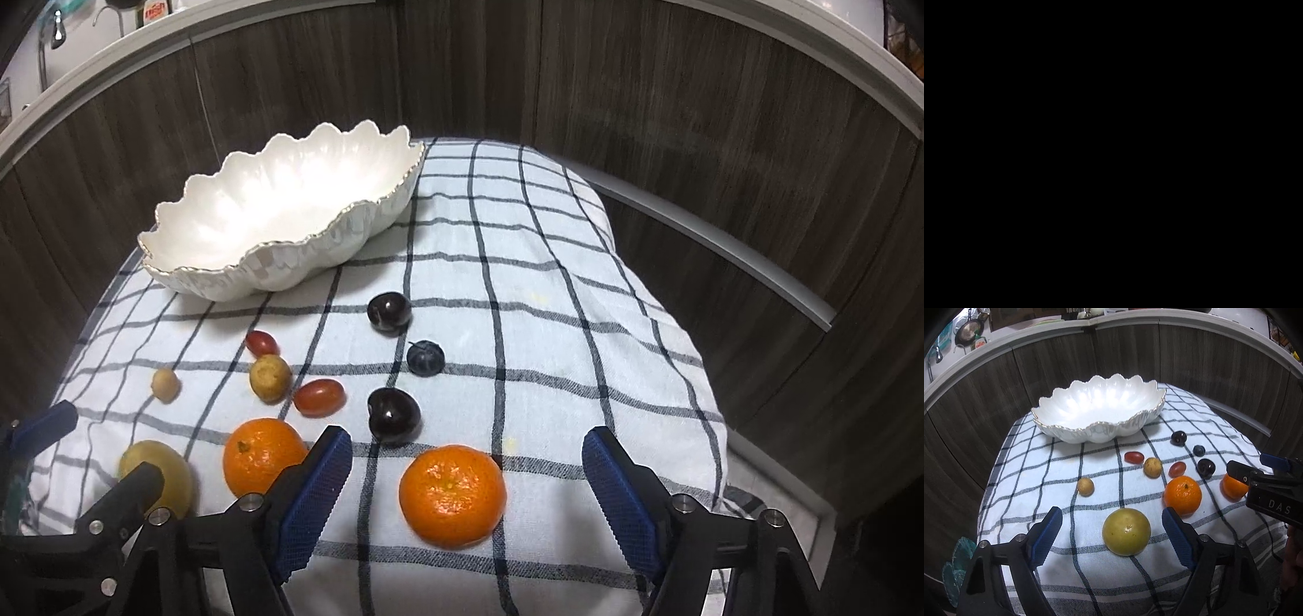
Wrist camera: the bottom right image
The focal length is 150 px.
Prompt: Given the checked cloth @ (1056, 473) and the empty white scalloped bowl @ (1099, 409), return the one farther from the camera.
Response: That's the empty white scalloped bowl.

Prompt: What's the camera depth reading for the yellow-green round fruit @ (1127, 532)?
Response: I'd say 114 mm.

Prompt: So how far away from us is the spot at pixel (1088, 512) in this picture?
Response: About 170 mm from the camera.

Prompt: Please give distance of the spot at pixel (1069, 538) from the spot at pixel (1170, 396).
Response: Somewhere around 423 mm.

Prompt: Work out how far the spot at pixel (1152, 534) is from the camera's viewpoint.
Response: The depth is 144 mm.

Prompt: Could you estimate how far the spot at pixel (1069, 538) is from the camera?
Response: Around 149 mm.

